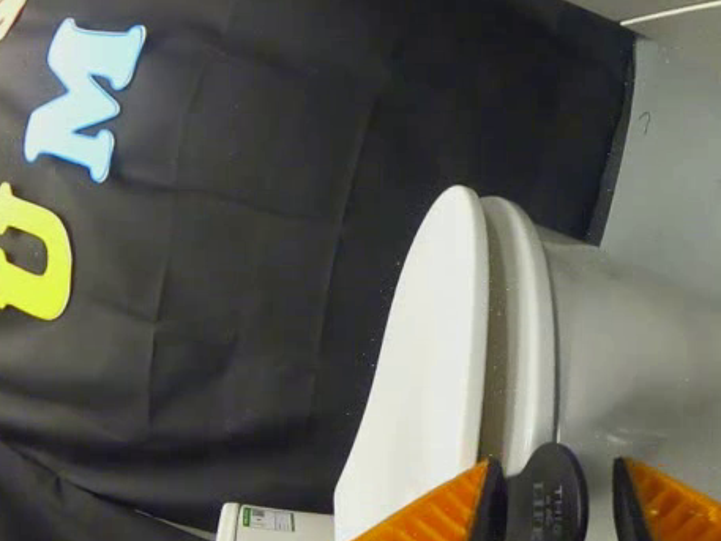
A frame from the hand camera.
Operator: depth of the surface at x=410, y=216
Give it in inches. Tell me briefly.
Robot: About 43.1 in.
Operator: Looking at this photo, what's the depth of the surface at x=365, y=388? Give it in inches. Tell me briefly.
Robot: I'd estimate 46.0 in.
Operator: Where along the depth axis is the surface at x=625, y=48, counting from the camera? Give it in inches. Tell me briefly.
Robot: Depth: 40.8 in.
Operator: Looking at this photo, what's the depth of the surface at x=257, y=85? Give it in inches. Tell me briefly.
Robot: That's 40.2 in.
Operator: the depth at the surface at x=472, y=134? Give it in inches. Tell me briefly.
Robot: Its depth is about 41.8 in.
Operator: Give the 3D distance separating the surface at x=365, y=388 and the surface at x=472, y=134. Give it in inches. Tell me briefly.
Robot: It's about 27.2 in.
